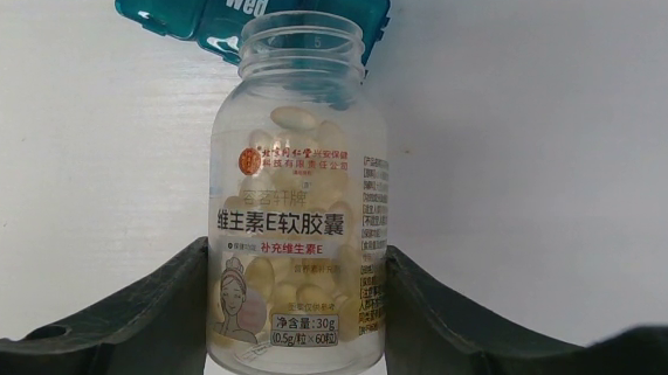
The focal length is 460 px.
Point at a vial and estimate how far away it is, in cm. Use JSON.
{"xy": [298, 167], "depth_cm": 10.8}
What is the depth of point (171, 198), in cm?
19.2
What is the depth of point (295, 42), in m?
0.12
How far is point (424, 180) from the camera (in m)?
0.18
